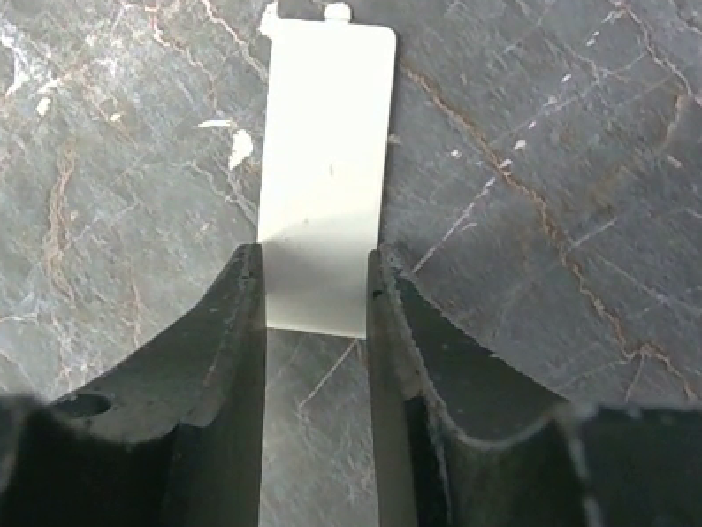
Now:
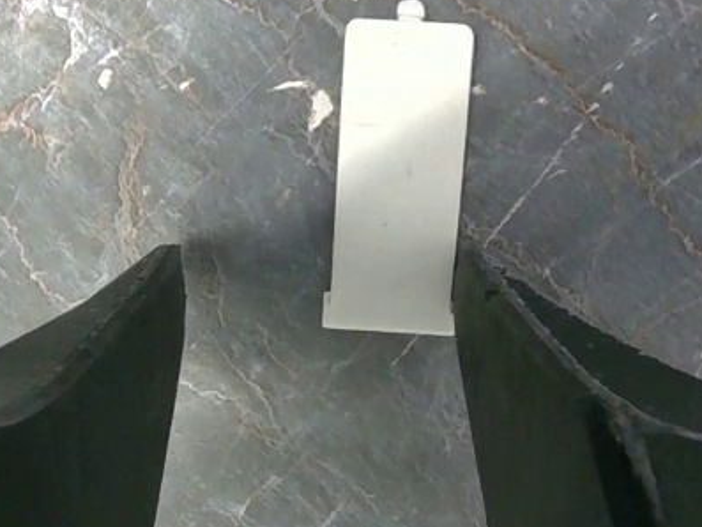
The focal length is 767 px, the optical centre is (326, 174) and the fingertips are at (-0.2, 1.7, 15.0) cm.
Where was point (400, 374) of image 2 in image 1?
[306, 416]
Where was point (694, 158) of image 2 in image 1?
[605, 220]
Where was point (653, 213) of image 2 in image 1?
[563, 273]
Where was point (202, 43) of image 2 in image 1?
[134, 78]
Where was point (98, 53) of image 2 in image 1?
[38, 83]
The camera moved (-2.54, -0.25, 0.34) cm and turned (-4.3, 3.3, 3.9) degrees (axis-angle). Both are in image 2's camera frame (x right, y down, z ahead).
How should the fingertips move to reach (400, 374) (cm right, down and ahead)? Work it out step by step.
Same point in image 1: (306, 416)
Lens distortion: small
Without the rotation = (306, 416) rotated by (4.3, -3.3, -3.9) degrees = (277, 357)
Disparity in x = 277 − 400 = -123 px
Pixels from centre = 277 − 326 = -49 px
Depth = (focal length × move right − pixels from centre × move ahead) / disparity = (767 × (-2.54) − (-49) × 0.34) / (-123) = (-1948.18 − (-16.66)) / (-123) = -1931.52 / (-123) = 15.7 cm
Right of the camera = (x − centre x) × depth / focal length = (400 − 326) × 15.7 / 767 = 1.5 cm
Down from the camera = (y − centre y) × depth / focal length = (374 − 174) × 15.7 / 767 = 4.1 cm
Offset = (right, down, depth) − fingertips = (1.5, 4.1, 15.7) − (-0.2, 1.7, 15.0) = (1.7, 2.4, 0.7) cm
Between the fingers? no
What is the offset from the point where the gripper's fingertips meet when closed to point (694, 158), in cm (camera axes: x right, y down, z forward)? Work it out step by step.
Same point in image 1: (605, 220)
Lens distortion: small
Without the rotation = (605, 220) rotated by (4.3, -3.3, -3.9) degrees = (556, 145)
Disparity in x = 556 − 694 = -138 px
Pixels from centre = 556 − 326 = 230 px
Depth = (focal length × move right − pixels from centre × move ahead) / disparity = (767 × (-2.54) − 230 × 0.34) / (-138) = (-1948.18 − 78.2) / (-138) = -2026.38 / (-138) = 14.7 cm
Right of the camera = (x − centre x) × depth / focal length = (694 − 326) × 14.7 / 767 = 7.1 cm
Down from the camera = (y − centre y) × depth / focal length = (158 − 174) × 14.7 / 767 = -0.3 cm
Offset = (right, down, depth) − fingertips = (7.1, -0.3, 14.7) − (-0.2, 1.7, 15.0) = (7.3, -2.0, -0.3) cm
Between the fingers? no
